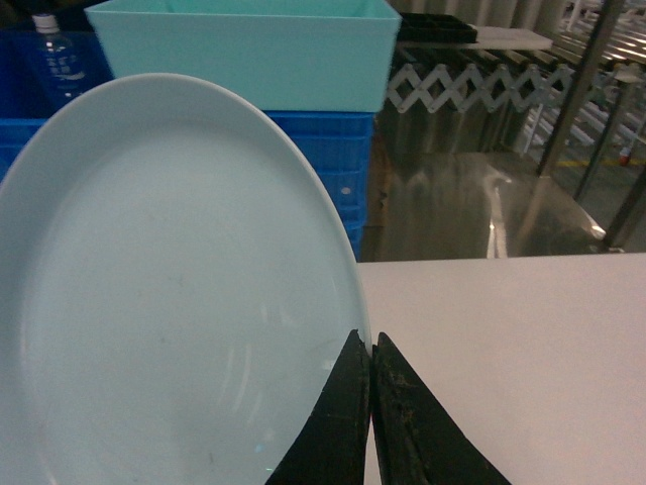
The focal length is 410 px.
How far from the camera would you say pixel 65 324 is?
0.160 meters

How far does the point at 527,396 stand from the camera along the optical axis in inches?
16.90

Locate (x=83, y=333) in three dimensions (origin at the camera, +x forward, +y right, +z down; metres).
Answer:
(0.156, -0.095, 0.032)

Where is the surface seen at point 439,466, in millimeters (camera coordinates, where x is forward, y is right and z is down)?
(62, 17, 33)

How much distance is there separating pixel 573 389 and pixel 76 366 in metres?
0.468

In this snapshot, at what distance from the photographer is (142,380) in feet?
0.474

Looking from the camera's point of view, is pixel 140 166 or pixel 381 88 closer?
pixel 140 166

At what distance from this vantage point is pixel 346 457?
0.063m

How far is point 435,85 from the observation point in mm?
1220

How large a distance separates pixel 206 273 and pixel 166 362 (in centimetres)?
3.5

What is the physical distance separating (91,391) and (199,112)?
4.38 inches

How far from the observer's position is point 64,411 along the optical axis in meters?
0.156

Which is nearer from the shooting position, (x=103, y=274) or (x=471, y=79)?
(x=103, y=274)

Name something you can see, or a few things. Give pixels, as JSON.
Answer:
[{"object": "blue tray", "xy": [313, 154]}]

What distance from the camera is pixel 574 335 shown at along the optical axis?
19.31 inches

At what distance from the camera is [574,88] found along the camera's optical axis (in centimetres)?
105.4

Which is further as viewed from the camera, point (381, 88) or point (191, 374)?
point (381, 88)

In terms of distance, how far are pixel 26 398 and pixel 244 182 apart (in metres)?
0.126
